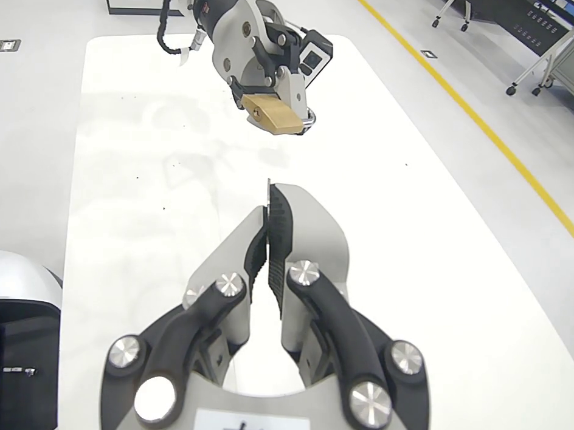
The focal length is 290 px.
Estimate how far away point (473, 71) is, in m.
2.410
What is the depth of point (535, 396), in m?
0.303
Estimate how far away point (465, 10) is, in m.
3.004
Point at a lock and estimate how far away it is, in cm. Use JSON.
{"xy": [272, 114], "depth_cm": 22.5}
